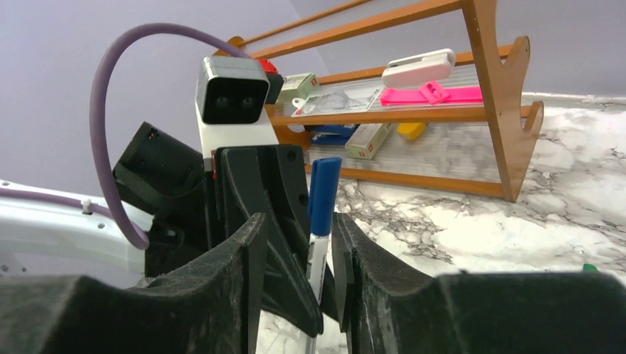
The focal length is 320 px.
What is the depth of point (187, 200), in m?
0.276
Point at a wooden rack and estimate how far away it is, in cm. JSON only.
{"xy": [503, 112], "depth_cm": 36.0}
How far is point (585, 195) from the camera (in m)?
0.401
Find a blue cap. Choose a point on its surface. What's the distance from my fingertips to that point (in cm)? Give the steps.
Where the fingertips would meet: at (300, 218), depth ≈ 14.9 cm
Blue cap: at (327, 166), depth ≈ 15.0 cm
Ahead = object depth − fingertip depth = 15.0 − 14.9 = 0.1 cm
Right of the fingertips ≈ 1.2 cm
Down from the fingertips ≈ -2.4 cm
Total distance = √(ahead² + right² + down²) = √(0.1² + 1.2² + (-2.4)²) = 2.7 cm
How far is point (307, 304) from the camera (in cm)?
16.6
